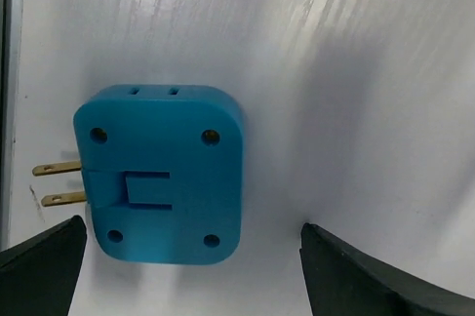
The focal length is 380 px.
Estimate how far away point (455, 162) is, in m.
0.132
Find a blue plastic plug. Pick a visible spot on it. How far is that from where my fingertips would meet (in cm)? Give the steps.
Where the fingertips would meet: pixel (192, 230), depth ≈ 14.9 cm
Blue plastic plug: pixel (162, 145), depth ≈ 12.1 cm
Ahead = object depth − fingertip depth = 12.1 − 14.9 = -2.8 cm
Right of the fingertips ≈ -0.8 cm
Down from the fingertips ≈ -3.0 cm
Distance = √(ahead² + right² + down²) = √((-2.8)² + (-0.8)² + (-3.0)²) = 4.2 cm
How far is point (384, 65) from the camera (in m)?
0.119
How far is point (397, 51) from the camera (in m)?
0.117
